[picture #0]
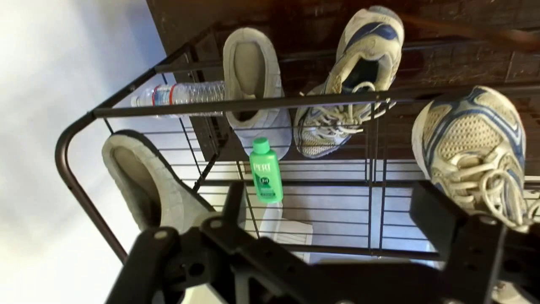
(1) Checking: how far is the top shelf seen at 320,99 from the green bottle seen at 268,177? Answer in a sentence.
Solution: The actual distance between the top shelf seen at 320,99 and the green bottle seen at 268,177 is close to 130 mm.
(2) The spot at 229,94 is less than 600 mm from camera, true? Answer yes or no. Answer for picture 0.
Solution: yes
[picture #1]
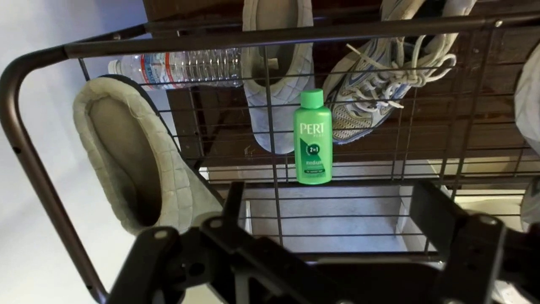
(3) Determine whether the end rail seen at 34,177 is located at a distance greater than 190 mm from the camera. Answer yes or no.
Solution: yes
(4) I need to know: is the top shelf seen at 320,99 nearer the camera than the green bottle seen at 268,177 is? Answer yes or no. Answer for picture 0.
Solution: yes
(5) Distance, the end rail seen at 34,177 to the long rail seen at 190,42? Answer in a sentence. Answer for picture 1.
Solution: The long rail seen at 190,42 lies at a distance from the end rail seen at 34,177 of about 181 mm.
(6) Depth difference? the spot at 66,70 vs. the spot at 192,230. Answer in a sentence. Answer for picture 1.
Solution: How much farther the spot at 66,70 is than the spot at 192,230 from the camera: 584 mm.
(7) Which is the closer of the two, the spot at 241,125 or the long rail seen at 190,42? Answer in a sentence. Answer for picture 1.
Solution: Of the two, the spot at 241,125 and the long rail seen at 190,42, the one nearest the camera is the long rail seen at 190,42.
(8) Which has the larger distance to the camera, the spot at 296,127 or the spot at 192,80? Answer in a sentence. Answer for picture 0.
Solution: Out of the spot at 296,127 and the spot at 192,80, the one further from the camera is the spot at 192,80.
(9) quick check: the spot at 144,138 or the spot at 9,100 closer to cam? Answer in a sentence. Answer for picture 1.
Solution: Comparing the spot at 144,138 and the spot at 9,100, the smaller distance from the camera belongs to the spot at 9,100.
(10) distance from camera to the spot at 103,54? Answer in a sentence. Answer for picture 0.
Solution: The camera sees the spot at 103,54 at a depth of 849 mm.
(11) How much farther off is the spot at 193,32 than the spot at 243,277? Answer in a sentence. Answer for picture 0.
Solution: How much farther the spot at 193,32 is than the spot at 243,277 from the camera: 576 mm.
